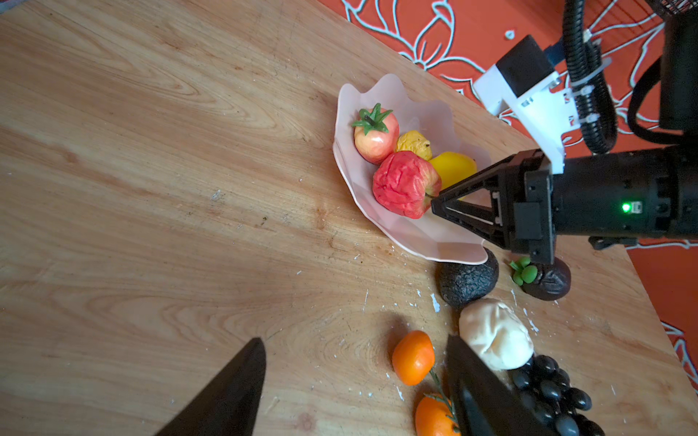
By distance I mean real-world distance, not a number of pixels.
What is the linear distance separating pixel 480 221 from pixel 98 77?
0.389 m

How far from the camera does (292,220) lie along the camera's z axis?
25.5 centimetres

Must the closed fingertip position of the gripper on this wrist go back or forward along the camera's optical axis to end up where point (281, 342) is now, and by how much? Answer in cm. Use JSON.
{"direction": "forward", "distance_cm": 10.9}

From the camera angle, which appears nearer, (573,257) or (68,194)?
(68,194)

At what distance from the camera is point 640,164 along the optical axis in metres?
0.166

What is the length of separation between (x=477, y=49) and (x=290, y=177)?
50.1cm

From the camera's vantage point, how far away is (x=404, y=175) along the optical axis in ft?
0.887

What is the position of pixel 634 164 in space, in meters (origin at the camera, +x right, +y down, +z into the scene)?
(0.194, -0.030, 0.168)

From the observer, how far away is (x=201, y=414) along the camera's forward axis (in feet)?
0.197

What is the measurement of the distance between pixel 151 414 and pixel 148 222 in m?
0.127

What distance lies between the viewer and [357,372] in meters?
0.220

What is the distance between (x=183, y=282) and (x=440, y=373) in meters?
0.257

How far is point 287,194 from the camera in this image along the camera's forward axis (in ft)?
0.871

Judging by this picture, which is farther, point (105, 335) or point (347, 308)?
point (347, 308)

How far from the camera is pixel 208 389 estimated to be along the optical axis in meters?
0.068

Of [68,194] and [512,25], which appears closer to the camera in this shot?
[68,194]

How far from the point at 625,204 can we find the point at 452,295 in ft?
0.527

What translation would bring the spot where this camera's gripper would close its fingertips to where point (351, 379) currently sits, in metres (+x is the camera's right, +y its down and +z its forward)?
(-0.001, 0.089, 0.120)

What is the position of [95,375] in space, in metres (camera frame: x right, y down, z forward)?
(-0.161, 0.097, 0.153)

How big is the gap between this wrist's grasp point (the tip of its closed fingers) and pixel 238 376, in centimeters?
4.1

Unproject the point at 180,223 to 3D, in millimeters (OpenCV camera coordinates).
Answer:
(-148, 10, 209)

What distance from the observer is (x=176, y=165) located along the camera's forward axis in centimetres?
22.8

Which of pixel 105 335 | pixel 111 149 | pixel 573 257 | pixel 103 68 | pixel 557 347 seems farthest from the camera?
pixel 573 257

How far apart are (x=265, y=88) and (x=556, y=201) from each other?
331mm

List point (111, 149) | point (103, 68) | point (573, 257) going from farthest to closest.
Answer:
point (573, 257), point (103, 68), point (111, 149)

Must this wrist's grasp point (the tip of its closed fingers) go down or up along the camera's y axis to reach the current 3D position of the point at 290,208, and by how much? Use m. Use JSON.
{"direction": "up", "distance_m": 0.054}

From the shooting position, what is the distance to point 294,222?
25.5 centimetres
